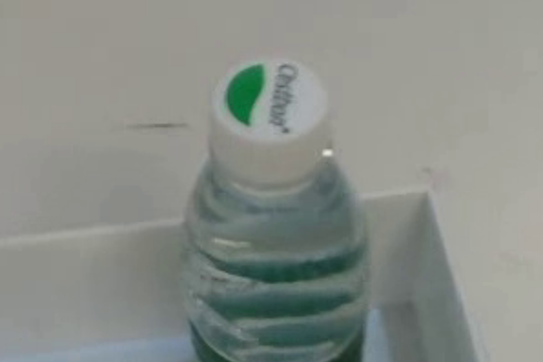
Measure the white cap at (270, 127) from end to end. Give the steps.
Actual span ≈ 3.4 cm
Edge pixels: (270, 59), (270, 184)
Span in pixels = 184 − 59 = 125 px
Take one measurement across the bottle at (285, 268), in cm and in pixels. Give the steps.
Actual span ≈ 5.6 cm
Edge pixels: (183, 268), (367, 268)
Span in pixels = 367 − 183 = 184 px
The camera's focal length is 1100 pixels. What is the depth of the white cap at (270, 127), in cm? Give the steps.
Depth = focal length × actual span / span in pixels = 1100 × 3.4 / 125 = 29.9 cm
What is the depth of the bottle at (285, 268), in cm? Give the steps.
Depth = focal length × actual span / span in pixels = 1100 × 5.6 / 184 = 33.5 cm
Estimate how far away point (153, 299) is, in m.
0.439
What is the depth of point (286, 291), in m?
0.323
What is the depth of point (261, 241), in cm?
31.1
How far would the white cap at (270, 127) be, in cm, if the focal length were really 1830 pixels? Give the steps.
Depth = focal length × actual span / span in pixels = 1830 × 3.4 / 125 = 49.8 cm
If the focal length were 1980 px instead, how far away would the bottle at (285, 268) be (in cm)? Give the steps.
Depth = focal length × actual span / span in pixels = 1980 × 5.6 / 184 = 60.3 cm
